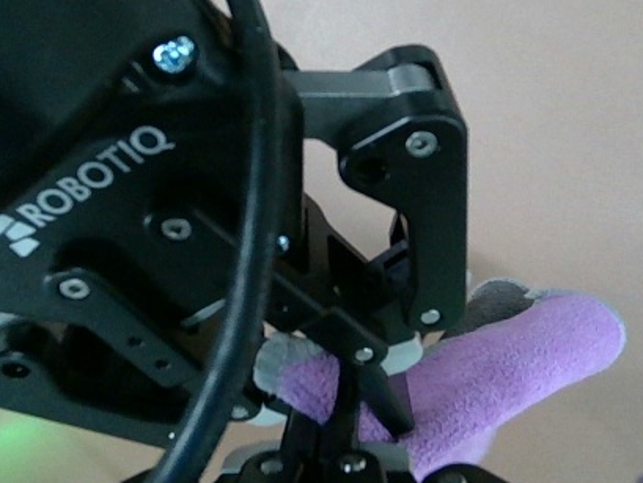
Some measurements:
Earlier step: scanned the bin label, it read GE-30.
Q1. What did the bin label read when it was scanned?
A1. It read GE-30.

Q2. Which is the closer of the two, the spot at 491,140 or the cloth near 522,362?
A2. the cloth near 522,362

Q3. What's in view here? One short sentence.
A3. A black Robotiq gripper with a black cable, and a fuzzy purple and grey fabric item on a plain beige surface.

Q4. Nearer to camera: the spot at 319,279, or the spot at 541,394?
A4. the spot at 319,279

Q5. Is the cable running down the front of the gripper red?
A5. No, the cable is black.

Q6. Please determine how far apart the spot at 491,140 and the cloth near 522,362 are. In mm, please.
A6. 374 millimetres

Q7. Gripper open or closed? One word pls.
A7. Closed

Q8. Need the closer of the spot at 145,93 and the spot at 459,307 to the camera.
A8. the spot at 145,93

